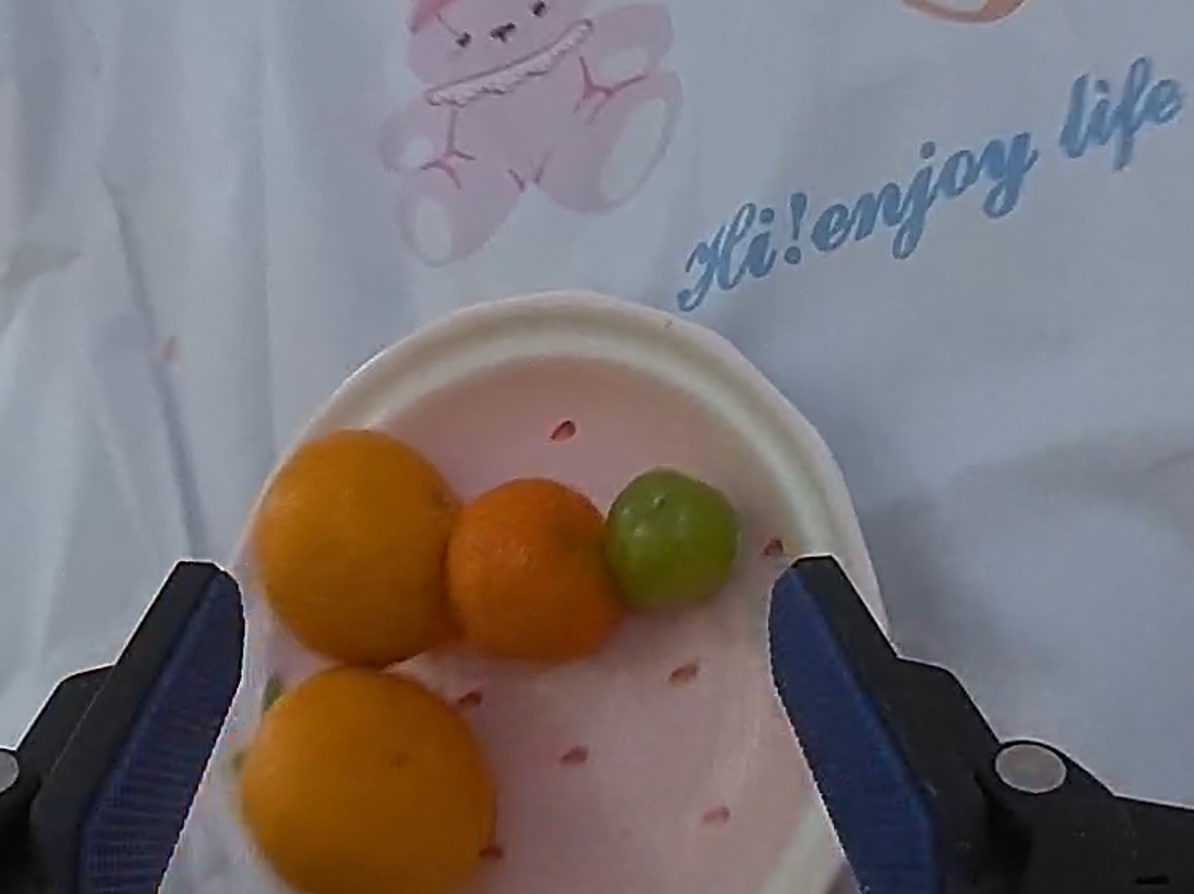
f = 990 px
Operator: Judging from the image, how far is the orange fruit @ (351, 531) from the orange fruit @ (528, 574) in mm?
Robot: Straight line: 45 mm.
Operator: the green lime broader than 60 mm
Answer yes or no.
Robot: No
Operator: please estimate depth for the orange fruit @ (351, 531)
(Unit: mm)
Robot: Maybe 232 mm.
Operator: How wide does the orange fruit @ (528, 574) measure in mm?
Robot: About 37 mm, judging by the image.
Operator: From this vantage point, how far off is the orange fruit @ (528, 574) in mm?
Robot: The camera is 217 mm from the orange fruit @ (528, 574).
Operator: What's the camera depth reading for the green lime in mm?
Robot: It's roughly 213 mm from the lens.
